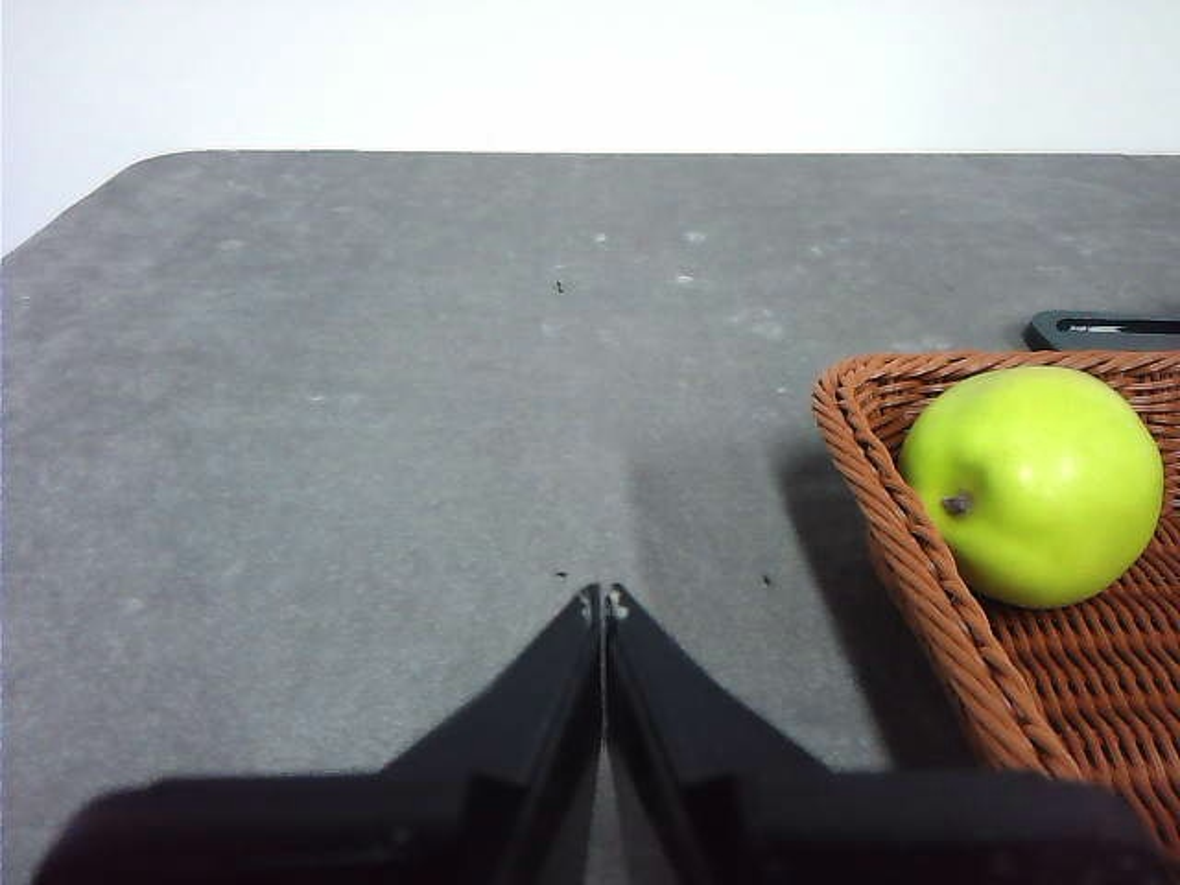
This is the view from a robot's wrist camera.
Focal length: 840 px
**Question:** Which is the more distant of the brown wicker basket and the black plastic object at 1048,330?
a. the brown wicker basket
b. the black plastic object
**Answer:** b

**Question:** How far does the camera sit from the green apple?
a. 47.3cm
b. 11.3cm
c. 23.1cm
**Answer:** c

